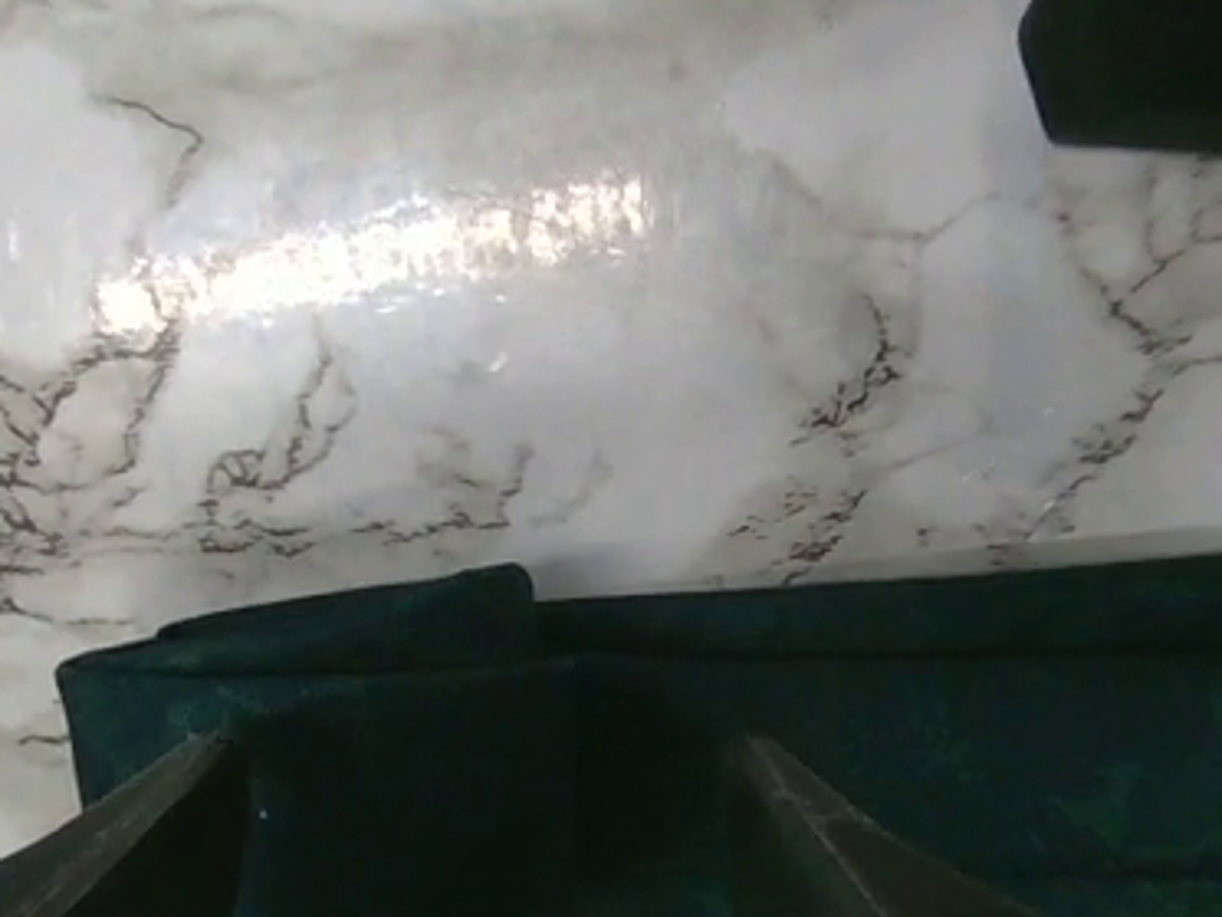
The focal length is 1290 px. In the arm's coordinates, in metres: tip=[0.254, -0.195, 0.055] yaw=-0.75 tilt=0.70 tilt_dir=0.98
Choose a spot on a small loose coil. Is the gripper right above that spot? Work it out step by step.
Small loose coil: at (372, 859)
Going straight down, the gripper lands at: (485, 755)
Gap right in the picture ≈ -0.013 m
Gap up in the picture ≈ -0.012 m
Picture right, in the arm's axes = (cos(yaw), sin(yaw)) = (cos(-0.75), sin(-0.75)) = (0.732, -0.682)
Picture up, in the arm's axes = (-sin(yaw), cos(yaw)) = (0.682, 0.732)
Move = gap right · picture right + gap up · picture up = -0.013 · (0.732, -0.682) + (-0.012) · (0.682, 0.732) = (-0.018, 0.000) m
New position = tip + move = (0.254, -0.195) + (-0.018, 0.000) = (0.236, -0.195) m
Length of the move = √((-0.018)² + 0.000²) = 0.018 m
Lined up (within 0.02 m)? 0.018 < 0.02, so yes
